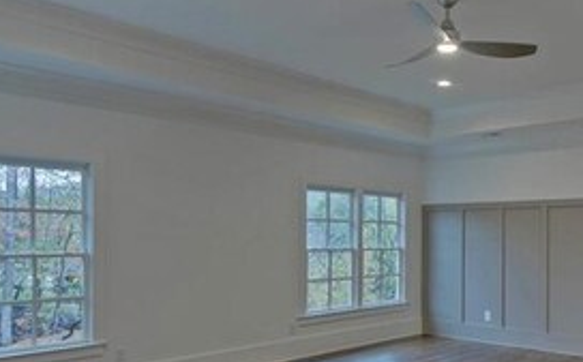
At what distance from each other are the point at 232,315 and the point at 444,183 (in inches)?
134

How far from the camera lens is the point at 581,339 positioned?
6276 millimetres

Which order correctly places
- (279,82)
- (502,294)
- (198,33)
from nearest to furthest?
1. (198,33)
2. (279,82)
3. (502,294)

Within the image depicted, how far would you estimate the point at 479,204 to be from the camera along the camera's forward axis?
7.54 meters

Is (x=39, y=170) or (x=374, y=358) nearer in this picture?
(x=39, y=170)

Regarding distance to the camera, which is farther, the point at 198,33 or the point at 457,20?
the point at 198,33

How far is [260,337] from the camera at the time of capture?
655cm

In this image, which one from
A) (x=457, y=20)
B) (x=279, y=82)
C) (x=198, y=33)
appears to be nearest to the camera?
(x=457, y=20)

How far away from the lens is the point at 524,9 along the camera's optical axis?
151 inches

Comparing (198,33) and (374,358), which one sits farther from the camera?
(374,358)

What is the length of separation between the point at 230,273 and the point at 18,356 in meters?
1.90

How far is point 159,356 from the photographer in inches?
233

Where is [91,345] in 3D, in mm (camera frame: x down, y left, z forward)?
(1403, 1593, 5574)

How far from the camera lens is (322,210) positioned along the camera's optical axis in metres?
7.29

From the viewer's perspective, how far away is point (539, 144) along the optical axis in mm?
6848

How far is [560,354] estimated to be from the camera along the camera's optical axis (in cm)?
638

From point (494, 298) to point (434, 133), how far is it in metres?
2.24

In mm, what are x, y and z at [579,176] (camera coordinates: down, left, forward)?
(-63, -3358, 6486)

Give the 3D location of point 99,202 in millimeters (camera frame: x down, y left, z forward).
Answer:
(203, 1542, 5720)

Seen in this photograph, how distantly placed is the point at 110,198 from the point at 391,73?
8.89ft

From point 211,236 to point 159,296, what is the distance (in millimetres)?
744

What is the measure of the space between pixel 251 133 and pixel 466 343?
12.1 ft

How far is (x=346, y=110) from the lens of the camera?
658 cm
